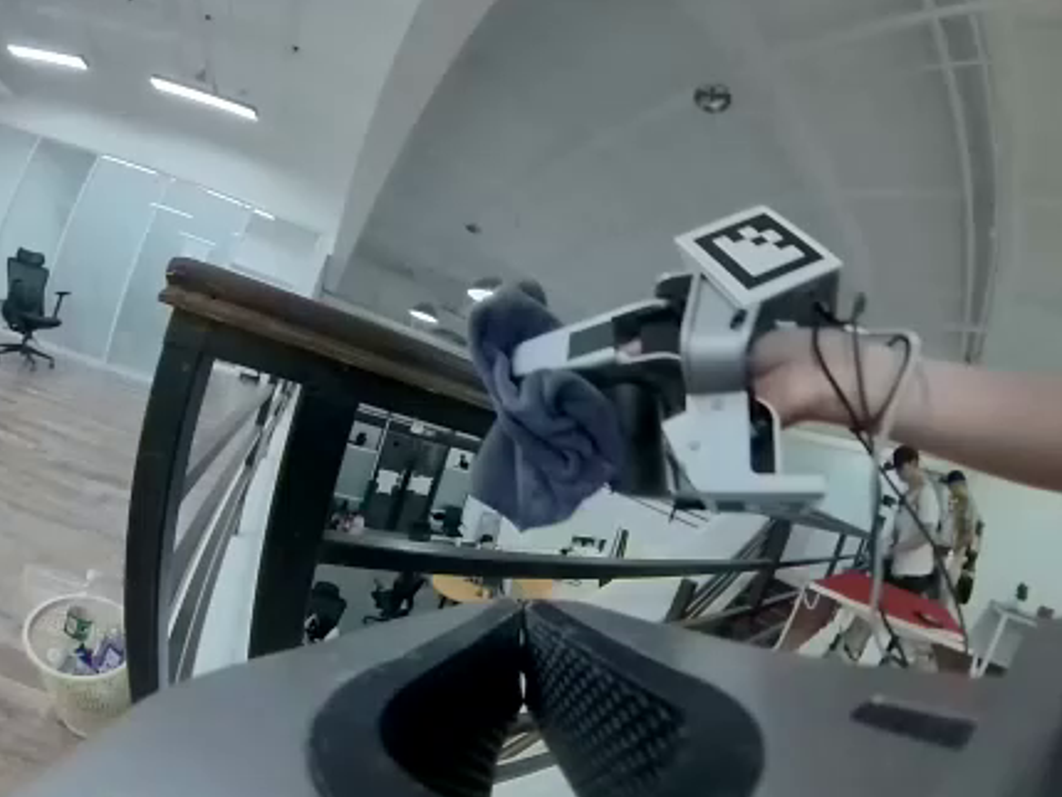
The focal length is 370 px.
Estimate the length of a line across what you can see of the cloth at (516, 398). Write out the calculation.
True span ≈ 13.6 cm
Edges: (471, 313), (575, 507)
Span in the image = sqrt((575 - 471)^2 + (507 - 313)^2) = 220 px
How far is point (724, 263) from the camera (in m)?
0.17
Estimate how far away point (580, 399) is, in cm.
20.3
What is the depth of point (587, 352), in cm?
20.4
